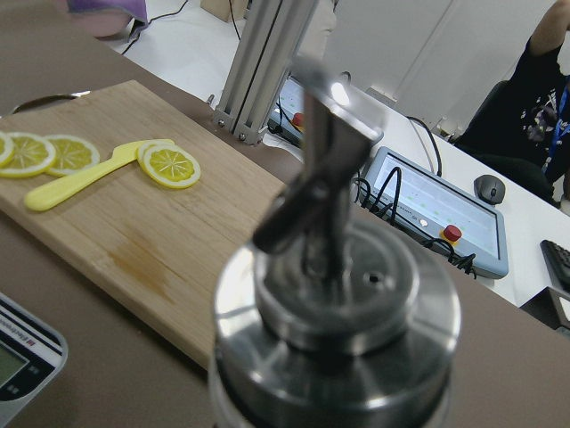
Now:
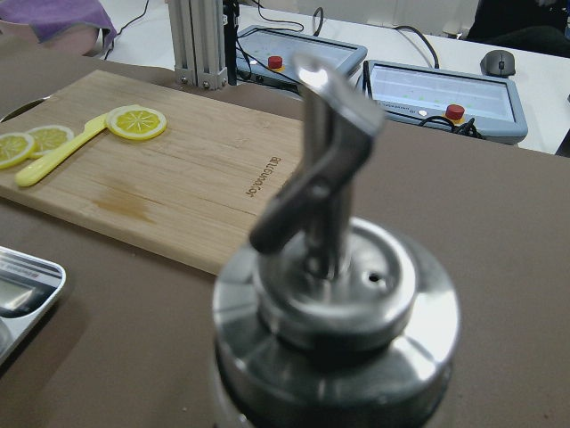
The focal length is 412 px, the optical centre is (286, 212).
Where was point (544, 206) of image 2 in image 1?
[530, 378]
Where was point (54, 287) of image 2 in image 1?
[52, 366]
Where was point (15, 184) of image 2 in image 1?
[24, 203]
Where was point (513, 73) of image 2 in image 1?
[500, 202]
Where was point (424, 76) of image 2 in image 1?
[428, 181]
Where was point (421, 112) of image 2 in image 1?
[422, 222]
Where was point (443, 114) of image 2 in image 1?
[442, 231]
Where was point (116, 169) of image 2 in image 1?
[139, 218]
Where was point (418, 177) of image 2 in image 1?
hidden
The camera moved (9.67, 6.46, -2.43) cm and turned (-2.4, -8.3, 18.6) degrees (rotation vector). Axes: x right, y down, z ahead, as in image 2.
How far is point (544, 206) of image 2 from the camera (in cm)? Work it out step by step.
Match in image 1: (530, 378)
Lens distortion: small
Corrected for the turn = (530, 378) rotated by (2.4, 8.3, -18.6) degrees = (658, 271)
Parallax in x = 658 - 544 = 114 px
Pixels from centre = 658 - 286 = 372 px
Depth = (focal length * move right - pixels from centre * move ahead) / parallax = (412 * 9.67 - 372 * (-2.43)) / 114 = (3984.04 - (-903.96)) / 114 = 4888 / 114 = 42.9 cm
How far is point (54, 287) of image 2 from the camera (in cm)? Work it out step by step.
Match in image 1: (52, 366)
Lens distortion: small
Corrected for the turn = (52, 366) rotated by (2.4, 8.3, -18.6) degrees = (180, 391)
Parallax in x = 180 - 54 = 126 px
Pixels from centre = 180 - 286 = -106 px
Depth = (focal length * move right - pixels from centre * move ahead) / parallax = (412 * 9.67 - (-106) * (-2.43)) / 126 = (3984.04 - 257.58) / 126 = 3726.46 / 126 = 29.6 cm
